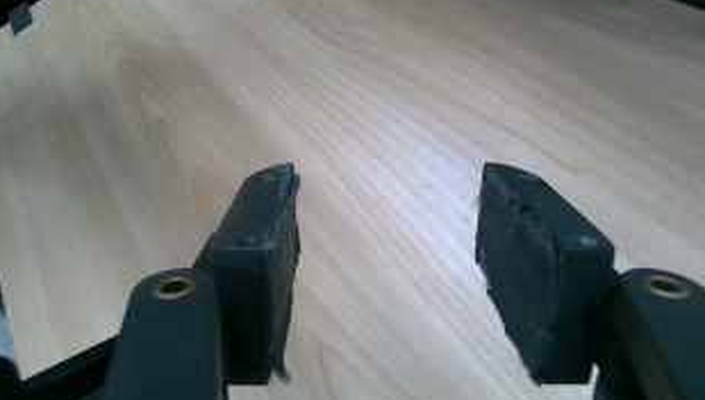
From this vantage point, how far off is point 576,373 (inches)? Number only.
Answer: 3.2
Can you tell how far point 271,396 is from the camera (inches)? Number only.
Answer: 7.9
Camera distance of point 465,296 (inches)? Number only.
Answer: 7.7
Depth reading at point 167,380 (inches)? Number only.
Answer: 2.2
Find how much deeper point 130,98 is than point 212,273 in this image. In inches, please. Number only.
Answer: 10.0
